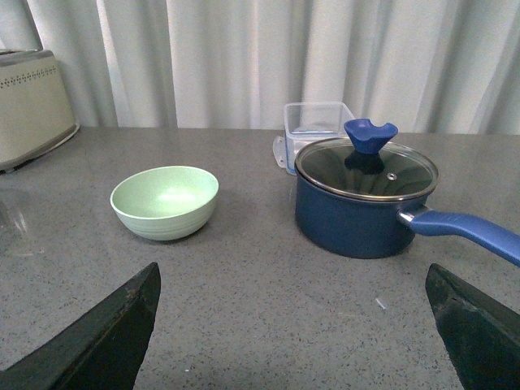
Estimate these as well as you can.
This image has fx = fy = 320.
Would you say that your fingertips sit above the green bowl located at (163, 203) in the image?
no

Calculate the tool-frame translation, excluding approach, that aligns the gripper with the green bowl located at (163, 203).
left 14.8 cm, then down 16.9 cm

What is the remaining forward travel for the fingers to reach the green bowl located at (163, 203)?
about 32.4 cm

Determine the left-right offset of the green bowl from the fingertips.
left 14.8 cm

